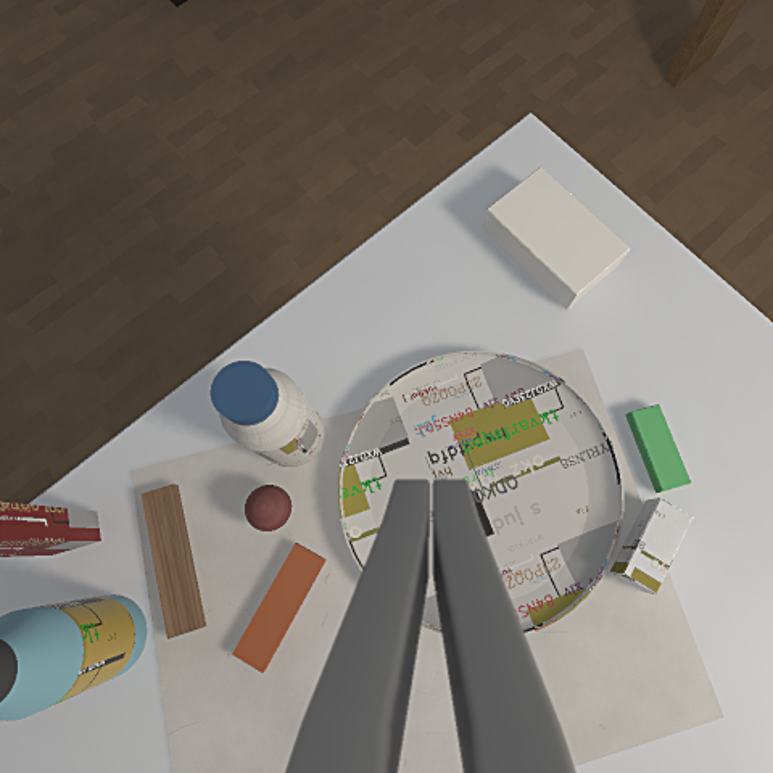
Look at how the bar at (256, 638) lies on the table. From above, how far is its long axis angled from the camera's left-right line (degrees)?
61
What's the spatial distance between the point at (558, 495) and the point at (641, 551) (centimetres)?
5.9
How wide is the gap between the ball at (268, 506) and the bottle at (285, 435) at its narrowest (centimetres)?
1.4
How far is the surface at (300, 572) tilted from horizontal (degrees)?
0
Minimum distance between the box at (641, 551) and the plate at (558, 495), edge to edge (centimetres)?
0.6
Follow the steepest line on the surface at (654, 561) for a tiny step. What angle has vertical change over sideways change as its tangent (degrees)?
0
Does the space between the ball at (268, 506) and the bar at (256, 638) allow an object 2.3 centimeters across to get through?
nope
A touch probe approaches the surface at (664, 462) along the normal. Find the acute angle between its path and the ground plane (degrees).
90
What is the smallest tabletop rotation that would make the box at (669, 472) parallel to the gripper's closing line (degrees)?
74
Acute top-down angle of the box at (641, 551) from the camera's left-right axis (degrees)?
57
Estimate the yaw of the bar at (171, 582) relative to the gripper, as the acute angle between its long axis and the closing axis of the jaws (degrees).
72
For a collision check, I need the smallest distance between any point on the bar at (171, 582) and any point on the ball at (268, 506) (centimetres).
4.3
